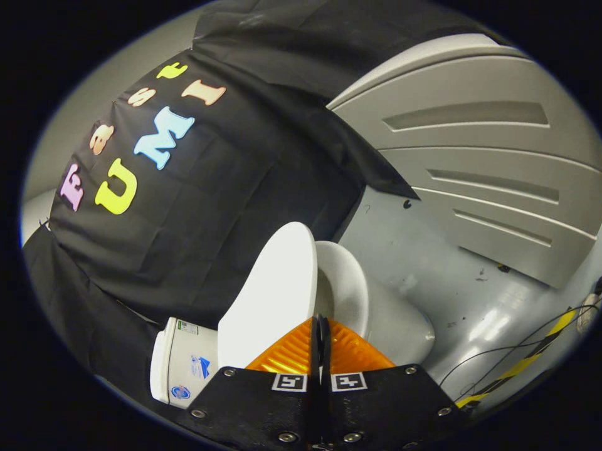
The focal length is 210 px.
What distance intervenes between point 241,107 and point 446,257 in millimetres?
1334

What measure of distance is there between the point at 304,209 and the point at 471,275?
2.946 ft

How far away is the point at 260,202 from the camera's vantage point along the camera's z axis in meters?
1.072

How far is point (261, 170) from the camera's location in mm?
1061

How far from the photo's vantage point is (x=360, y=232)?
1.063m

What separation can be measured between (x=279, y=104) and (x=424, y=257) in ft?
3.761

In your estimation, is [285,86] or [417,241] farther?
[285,86]

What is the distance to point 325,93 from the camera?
31.52 inches

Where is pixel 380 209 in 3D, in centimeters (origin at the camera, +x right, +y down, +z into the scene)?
(41.4, -10.0, 102.0)

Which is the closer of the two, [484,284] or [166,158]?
[484,284]

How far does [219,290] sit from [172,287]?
283mm

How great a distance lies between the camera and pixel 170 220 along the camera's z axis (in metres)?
0.935

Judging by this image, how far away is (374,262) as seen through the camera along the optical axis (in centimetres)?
84.7

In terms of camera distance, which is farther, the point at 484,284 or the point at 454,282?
the point at 454,282

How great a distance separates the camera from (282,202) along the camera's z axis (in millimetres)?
1106

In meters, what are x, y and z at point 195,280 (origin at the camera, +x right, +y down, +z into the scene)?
(-0.582, 0.329, 0.977)

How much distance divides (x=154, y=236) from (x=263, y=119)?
95.4cm

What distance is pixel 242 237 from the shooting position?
1.053 meters

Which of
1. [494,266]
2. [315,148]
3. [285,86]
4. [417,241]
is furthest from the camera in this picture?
[315,148]

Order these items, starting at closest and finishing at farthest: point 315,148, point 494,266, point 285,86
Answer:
point 494,266
point 285,86
point 315,148

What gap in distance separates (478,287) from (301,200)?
96.3 cm

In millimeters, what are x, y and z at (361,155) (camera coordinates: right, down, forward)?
(325, -455, 1048)

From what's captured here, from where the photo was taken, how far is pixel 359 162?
1.095 meters
